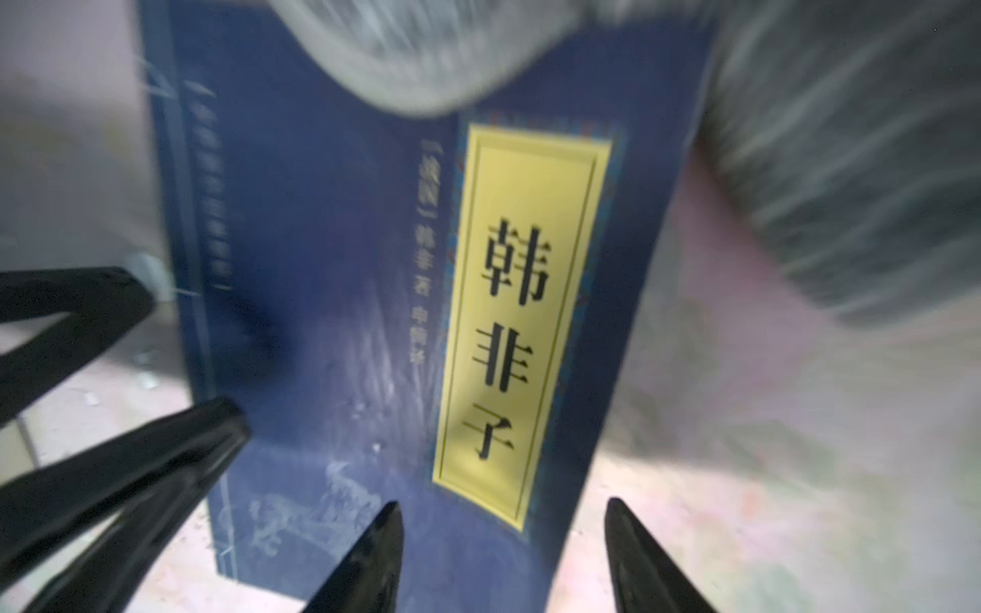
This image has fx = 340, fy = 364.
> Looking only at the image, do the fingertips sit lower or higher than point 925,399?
lower
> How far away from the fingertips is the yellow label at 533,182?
8.1 centimeters
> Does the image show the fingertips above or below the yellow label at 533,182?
below
